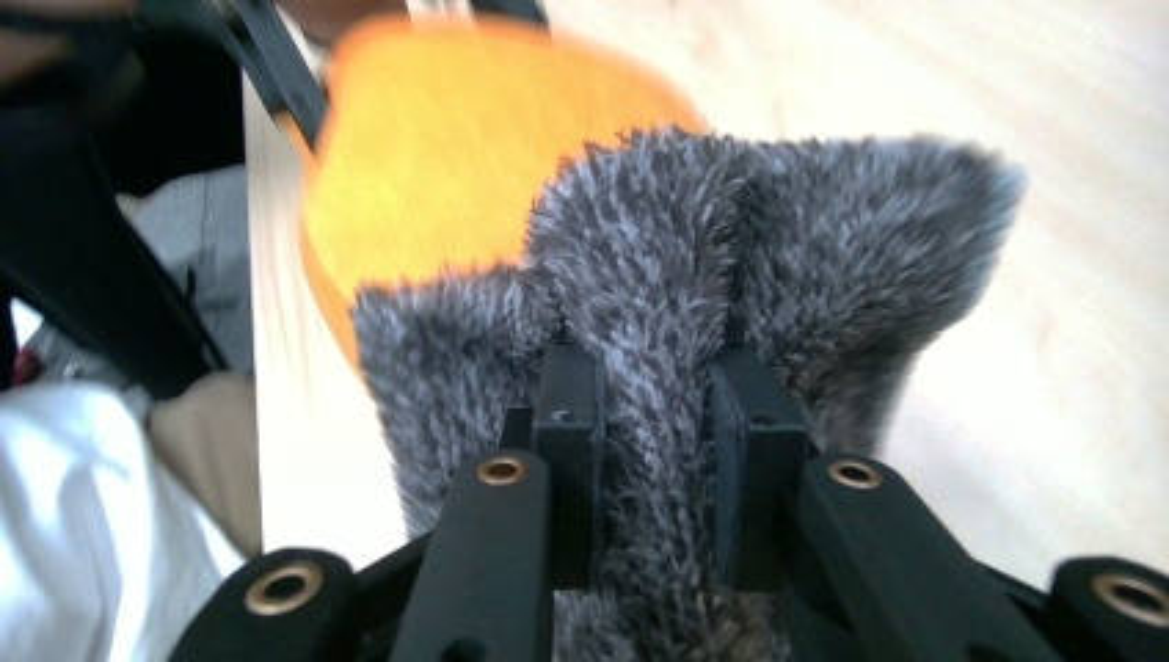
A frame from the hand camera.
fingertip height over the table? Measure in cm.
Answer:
The tips are 7.6 cm up.
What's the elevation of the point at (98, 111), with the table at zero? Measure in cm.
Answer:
It's 3.7 cm up.
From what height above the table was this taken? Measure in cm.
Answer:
The camera is at 17.1 cm.
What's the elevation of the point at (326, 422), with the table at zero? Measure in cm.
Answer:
Its height is 0.0 cm.
